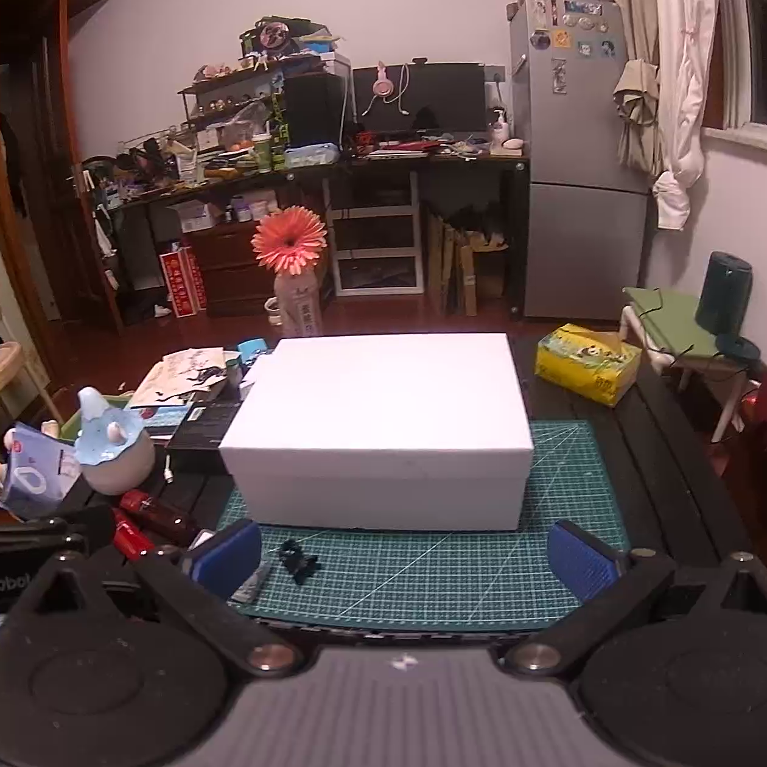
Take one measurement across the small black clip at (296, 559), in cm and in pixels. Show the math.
Real size ~ 4.3 cm
Opposite edges: (282, 543), (311, 576)
Size in the image = sqrt((311 - 282)**2 + (576 - 543)**2) = 44 px
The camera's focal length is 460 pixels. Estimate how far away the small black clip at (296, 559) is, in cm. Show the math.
Distance = focal length * real size / size in the image = 460 * 4.3 / 44 = 45.0 cm
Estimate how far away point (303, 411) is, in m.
0.44
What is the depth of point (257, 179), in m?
1.81
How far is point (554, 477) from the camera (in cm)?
50.5
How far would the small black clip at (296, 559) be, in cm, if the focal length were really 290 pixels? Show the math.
Distance = focal length * real size / size in the image = 290 * 4.3 / 44 = 28.3 cm
